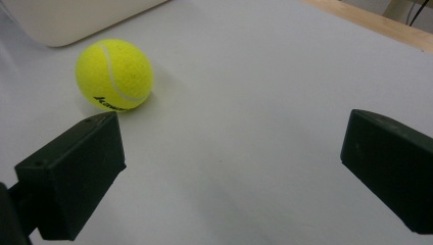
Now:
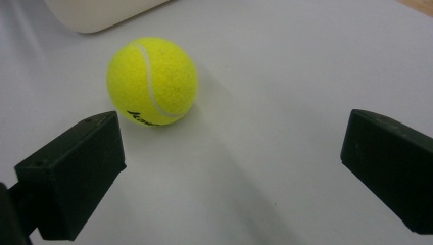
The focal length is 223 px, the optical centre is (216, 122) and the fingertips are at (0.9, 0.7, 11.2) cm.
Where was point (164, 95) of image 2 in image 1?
[123, 80]
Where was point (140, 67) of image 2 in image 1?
[101, 60]
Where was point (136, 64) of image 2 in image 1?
[98, 57]
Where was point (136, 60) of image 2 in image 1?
[98, 55]
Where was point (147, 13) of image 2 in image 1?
[110, 28]
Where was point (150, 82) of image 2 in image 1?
[110, 70]
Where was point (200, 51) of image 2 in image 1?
[158, 54]
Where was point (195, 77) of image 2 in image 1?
[149, 68]
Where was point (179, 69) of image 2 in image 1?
[134, 61]
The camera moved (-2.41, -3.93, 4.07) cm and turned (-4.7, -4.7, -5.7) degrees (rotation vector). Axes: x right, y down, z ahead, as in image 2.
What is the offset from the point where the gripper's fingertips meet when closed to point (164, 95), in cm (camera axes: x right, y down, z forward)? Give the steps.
Match in image 1: (123, 80)
Lens distortion: small
Corrected for the turn = (123, 80) rotated by (4.7, 4.7, 5.7) degrees = (148, 54)
Parallax in y = 54 − 95 = -41 px
Pixels from centre = 54 − 122 = -68 px
Depth = (focal length × move down − pixels from centre × move ahead) / parallax = (223 × (-3.93) − (-68) × 4.07) / (-41) = (-876.39 − (-276.76)) / (-41) = -599.63 / (-41) = 14.6 cm
Right of the camera = (x − centre x) × depth / focal length = (164 − 216) × 14.6 / 223 = -3.4 cm
Down from the camera = (y − centre y) × depth / focal length = (95 − 122) × 14.6 / 223 = -1.8 cm
Offset = (right, down, depth) − fingertips = (-3.4, -1.8, 14.6) − (0.9, 0.7, 11.2) = (-4.3, -2.5, 3.4) cm
Between the fingers? no
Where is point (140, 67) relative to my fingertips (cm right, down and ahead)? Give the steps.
Match in image 1: (101, 60)
Lens distortion: small
Corrected for the turn = (101, 60) rotated by (4.7, 4.7, 5.7) degrees = (128, 32)
Parallax in y = 32 − 67 = -35 px
Pixels from centre = 32 − 122 = -90 px
Depth = (focal length × move down − pixels from centre × move ahead) / parallax = (223 × (-3.93) − (-90) × 4.07) / (-35) = (-876.39 − (-366.3)) / (-35) = -510.09 / (-35) = 14.6 cm
Right of the camera = (x − centre x) × depth / focal length = (140 − 216) × 14.6 / 223 = -5.0 cm
Down from the camera = (y − centre y) × depth / focal length = (67 − 122) × 14.6 / 223 = -3.6 cm
Offset = (right, down, depth) − fingertips = (-5.0, -3.6, 14.6) − (0.9, 0.7, 11.2) = (-5.9, -4.3, 3.4) cm
Between the fingers? no
